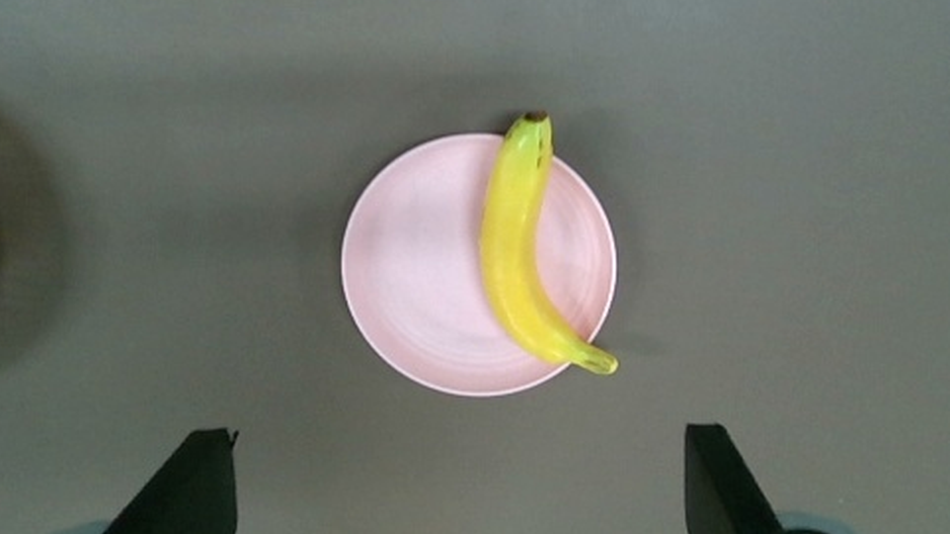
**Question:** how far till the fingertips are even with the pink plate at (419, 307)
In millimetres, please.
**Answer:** roughly 404 millimetres

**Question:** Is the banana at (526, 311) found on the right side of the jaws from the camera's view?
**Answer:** yes

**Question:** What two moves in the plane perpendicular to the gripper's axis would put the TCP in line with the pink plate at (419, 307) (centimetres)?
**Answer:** left: 5.4 centimetres; down: 9.7 centimetres

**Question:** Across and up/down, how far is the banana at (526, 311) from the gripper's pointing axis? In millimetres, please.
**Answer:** right: 26 millimetres; down: 91 millimetres

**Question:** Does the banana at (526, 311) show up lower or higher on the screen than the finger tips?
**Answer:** higher

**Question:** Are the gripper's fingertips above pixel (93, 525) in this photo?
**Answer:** yes

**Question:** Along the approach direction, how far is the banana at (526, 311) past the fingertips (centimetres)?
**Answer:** roughly 37.4 centimetres

